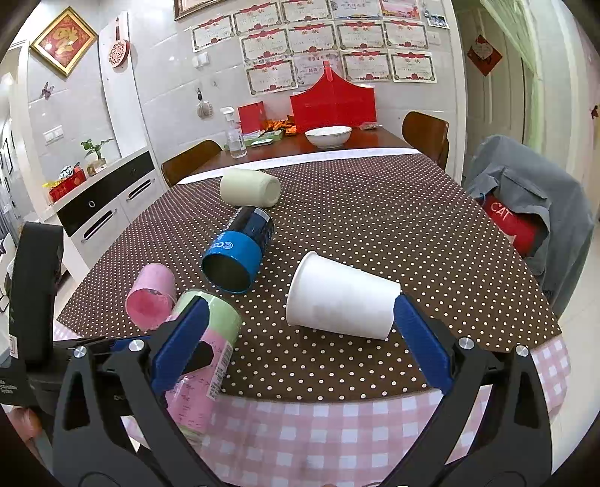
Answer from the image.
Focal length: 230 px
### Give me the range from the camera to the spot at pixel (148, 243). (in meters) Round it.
It's roughly 0.42 m from the lens.

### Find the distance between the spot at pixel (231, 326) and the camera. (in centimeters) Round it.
Looks like 18 cm.

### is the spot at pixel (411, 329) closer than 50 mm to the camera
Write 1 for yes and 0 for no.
0

